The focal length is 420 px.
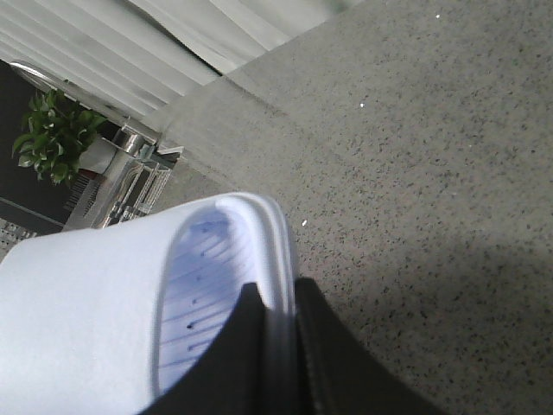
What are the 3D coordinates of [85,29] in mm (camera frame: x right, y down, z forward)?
(-479, -415, 1050)

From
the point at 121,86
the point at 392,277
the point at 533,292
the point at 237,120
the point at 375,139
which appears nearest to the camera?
the point at 533,292

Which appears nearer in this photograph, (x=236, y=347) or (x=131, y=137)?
(x=236, y=347)

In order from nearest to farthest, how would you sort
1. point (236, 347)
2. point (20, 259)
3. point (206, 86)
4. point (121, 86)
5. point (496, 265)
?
1. point (236, 347)
2. point (20, 259)
3. point (496, 265)
4. point (206, 86)
5. point (121, 86)

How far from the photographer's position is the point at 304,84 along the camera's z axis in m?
0.569

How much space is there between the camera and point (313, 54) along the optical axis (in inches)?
23.54

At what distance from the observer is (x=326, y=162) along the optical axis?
0.427 meters

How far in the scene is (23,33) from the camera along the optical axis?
4.231ft

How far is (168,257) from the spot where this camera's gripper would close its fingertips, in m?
0.046

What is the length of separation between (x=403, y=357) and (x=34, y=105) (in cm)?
187.7

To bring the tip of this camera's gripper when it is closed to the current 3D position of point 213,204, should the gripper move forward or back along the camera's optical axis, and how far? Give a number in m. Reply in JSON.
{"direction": "forward", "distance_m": 0.026}

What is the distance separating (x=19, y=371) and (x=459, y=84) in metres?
0.329

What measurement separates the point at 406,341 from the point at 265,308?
18.8 cm

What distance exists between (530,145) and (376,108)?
0.552 ft

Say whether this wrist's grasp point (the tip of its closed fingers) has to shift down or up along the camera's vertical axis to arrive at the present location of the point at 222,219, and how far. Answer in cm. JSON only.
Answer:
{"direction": "up", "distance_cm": 2.5}

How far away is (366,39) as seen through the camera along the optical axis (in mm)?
491

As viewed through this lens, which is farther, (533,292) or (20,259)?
(533,292)

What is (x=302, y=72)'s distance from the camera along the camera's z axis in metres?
0.594

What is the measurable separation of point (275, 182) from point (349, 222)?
0.162m

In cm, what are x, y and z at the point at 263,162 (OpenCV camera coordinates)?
(-2.0, -4.8, 55.0)

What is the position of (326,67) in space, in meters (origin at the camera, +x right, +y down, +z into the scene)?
(0.059, -0.167, 0.541)

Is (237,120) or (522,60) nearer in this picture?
(522,60)

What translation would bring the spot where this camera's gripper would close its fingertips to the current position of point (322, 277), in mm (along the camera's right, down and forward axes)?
(34, 32, 227)

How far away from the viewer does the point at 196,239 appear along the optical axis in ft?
0.519

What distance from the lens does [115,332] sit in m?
0.131

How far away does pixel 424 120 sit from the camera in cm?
34.2

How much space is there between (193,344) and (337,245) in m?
0.205
